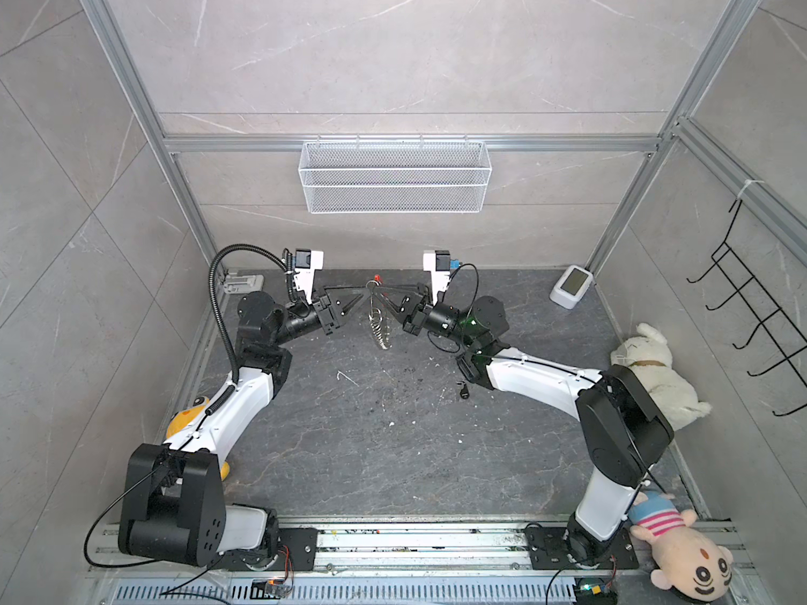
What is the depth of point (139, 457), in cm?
43.0
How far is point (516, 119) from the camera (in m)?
0.914
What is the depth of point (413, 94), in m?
0.863
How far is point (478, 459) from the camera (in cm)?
86.3
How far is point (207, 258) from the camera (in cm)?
119.8
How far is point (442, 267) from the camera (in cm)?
66.7
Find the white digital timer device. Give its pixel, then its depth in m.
(568, 291), 1.130 m
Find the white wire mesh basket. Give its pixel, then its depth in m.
(332, 181), 0.963 m
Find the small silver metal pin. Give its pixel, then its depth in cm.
(339, 372), 100.2 cm
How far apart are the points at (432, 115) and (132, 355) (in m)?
0.859
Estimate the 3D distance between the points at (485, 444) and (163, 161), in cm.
101.5
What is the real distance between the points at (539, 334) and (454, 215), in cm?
40.9
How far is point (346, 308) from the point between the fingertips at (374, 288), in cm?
6.5
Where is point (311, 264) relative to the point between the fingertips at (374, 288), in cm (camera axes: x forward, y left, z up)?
-4.2, 10.4, 4.0
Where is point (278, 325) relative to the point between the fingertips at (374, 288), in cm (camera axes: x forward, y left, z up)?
-6.7, 15.1, -6.1
